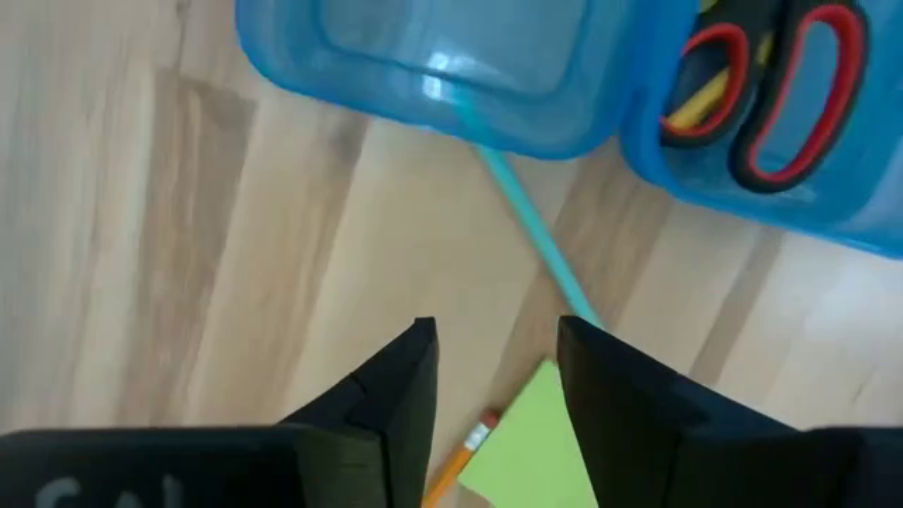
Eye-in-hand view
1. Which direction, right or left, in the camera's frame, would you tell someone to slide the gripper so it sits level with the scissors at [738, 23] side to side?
Right
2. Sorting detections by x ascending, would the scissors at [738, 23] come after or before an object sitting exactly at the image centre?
After
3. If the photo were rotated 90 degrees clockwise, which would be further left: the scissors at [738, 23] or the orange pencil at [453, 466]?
The orange pencil
